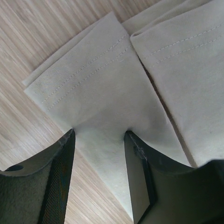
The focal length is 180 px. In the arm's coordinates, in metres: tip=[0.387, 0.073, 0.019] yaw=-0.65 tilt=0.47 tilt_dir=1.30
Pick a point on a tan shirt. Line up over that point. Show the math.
Tan shirt: at (95, 84)
Going straight down, the gripper lands at: (102, 131)
Error right in the image ≈ -0.004 m
Error up in the image ≈ 0.041 m
Image right, in the arm's axes = (cos(yaw), sin(yaw)) = (cos(-0.65), sin(-0.65)) = (0.796, -0.605)
Image up, in the arm's axes = (-sin(yaw), cos(yaw)) = (0.605, 0.796)
Move = error right * image right + error up * image up = -0.004 * (0.796, -0.605) + 0.041 * (0.605, 0.796) = (0.022, 0.035) m
Goal = tip + move = (0.387, 0.073) + (0.022, 0.035) = (0.409, 0.108) m
Distance to move = sqrt(0.022^2 + 0.035^2) = 0.041 m
Lined up before moving (within 0.02 m)? 0.041 >= 0.02, so no
